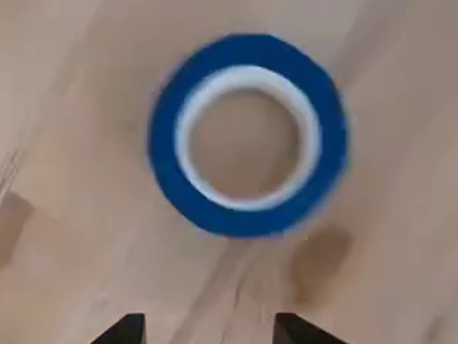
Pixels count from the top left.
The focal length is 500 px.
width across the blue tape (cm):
6.4
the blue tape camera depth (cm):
16.3
